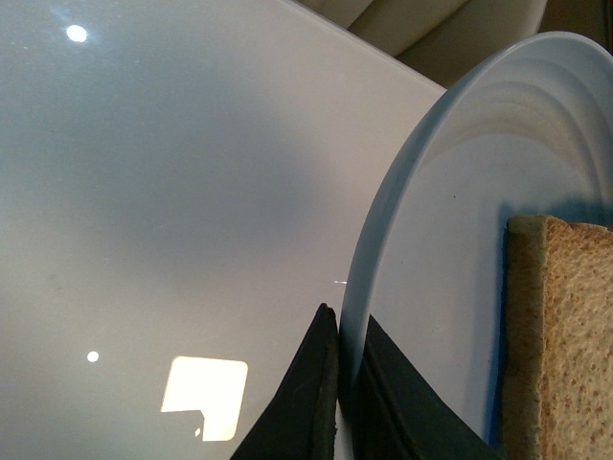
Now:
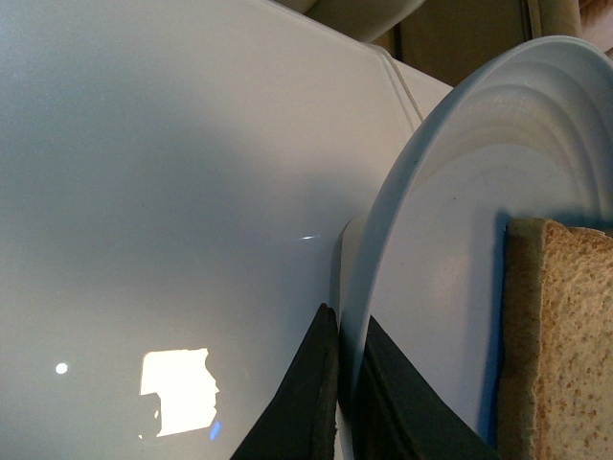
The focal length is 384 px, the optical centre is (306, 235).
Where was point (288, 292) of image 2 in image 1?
hidden
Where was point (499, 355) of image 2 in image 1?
moved
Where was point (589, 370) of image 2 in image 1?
moved
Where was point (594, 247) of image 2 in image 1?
moved
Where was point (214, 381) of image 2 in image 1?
hidden
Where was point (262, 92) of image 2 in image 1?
[354, 138]
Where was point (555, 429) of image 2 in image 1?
moved
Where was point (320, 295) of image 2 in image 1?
hidden
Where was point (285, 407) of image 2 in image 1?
on the gripper
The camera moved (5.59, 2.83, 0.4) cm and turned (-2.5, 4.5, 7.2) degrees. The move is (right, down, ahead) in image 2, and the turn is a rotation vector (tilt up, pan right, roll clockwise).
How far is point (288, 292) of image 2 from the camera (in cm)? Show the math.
In image 1: hidden, so can't triangulate
Depth ≈ 42.6 cm
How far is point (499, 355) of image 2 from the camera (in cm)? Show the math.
In image 1: it moved, so can't triangulate
Depth ≈ 14.2 cm
